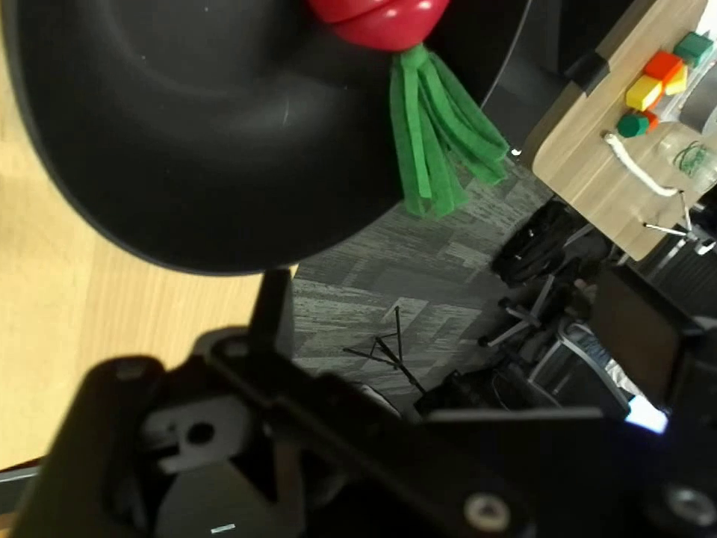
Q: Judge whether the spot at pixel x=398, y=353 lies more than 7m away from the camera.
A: No.
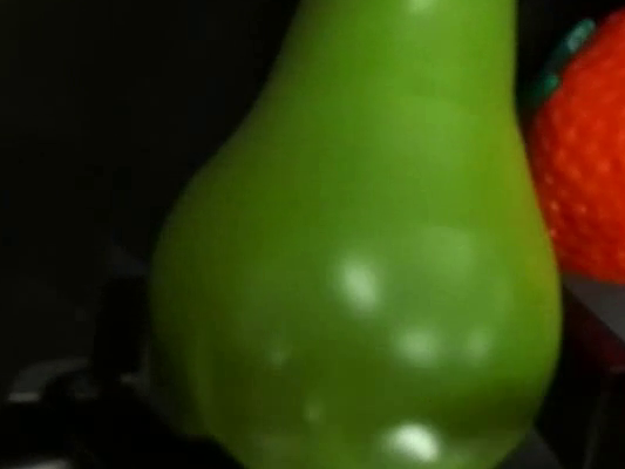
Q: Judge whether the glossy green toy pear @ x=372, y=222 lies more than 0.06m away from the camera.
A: Yes.
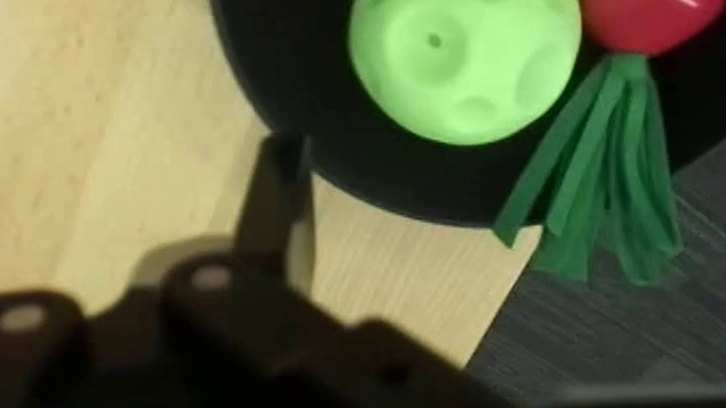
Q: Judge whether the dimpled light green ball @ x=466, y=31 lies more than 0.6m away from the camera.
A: No.
